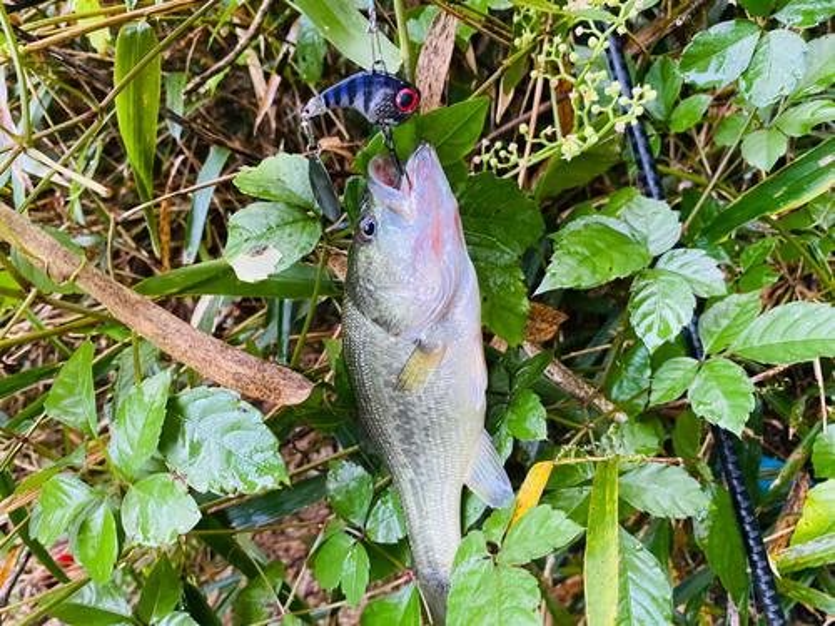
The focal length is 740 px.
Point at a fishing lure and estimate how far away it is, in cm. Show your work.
Location: (369, 99)
Edge pixels: (311, 99), (420, 99)
Size in the image = 420 - 311 = 109 px
Physical size: about 4.2 cm
Distance = focal length * physical size / size in the image = 740 * 4.2 / 109 = 28.5 cm
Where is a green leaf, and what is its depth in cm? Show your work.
Location: (139, 109)
Edge pixels: (134, 22), (154, 251)
Size in the image = sqrt((154 - 134)^2 + (251 - 22)^2) = 230 px
Physical size: about 12.0 cm
Distance = focal length * physical size / size in the image = 740 * 12.0 / 230 = 38.6 cm
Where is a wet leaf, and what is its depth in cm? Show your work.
Location: (221, 443)
Edge pixels: (169, 409), (288, 483)
Size in the image = sqrt((288 - 169)^2 + (483 - 409)^2) = 140 px
Physical size: about 6.1 cm
Distance = focal length * physical size / size in the image = 740 * 6.1 / 140 = 32.2 cm
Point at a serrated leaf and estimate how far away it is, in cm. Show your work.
Location: (500, 247)
Edge pixels: (491, 172), (511, 344)
Size in the image = sqrt((511 - 491)^2 + (344 - 172)^2) = 173 px
Physical size: about 7.9 cm
Distance = focal length * physical size / size in the image = 740 * 7.9 / 173 = 33.8 cm
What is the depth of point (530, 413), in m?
0.341
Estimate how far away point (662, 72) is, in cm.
36.6
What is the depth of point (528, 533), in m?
0.302
